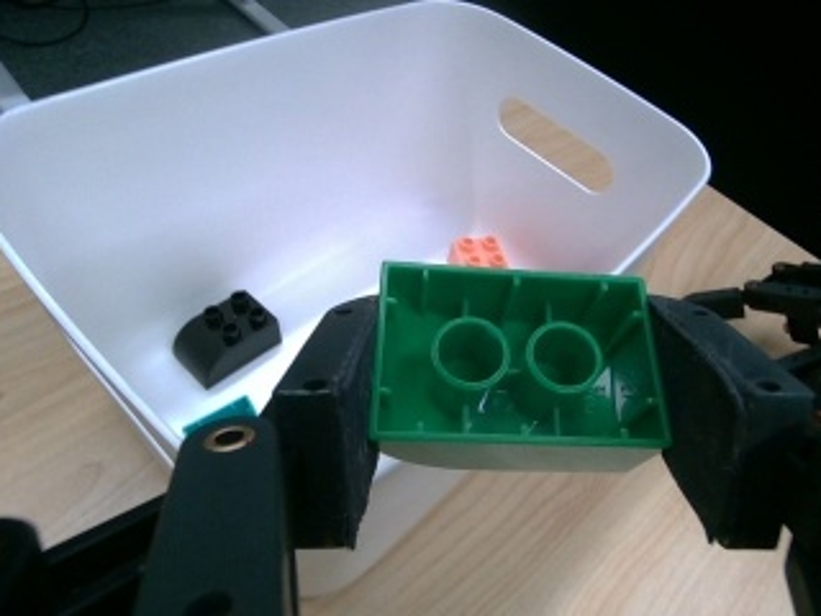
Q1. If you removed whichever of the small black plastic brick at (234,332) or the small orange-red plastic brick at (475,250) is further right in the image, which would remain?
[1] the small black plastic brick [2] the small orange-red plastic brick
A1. 1

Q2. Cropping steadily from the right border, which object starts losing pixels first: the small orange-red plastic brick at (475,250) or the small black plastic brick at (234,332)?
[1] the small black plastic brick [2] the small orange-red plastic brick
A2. 2

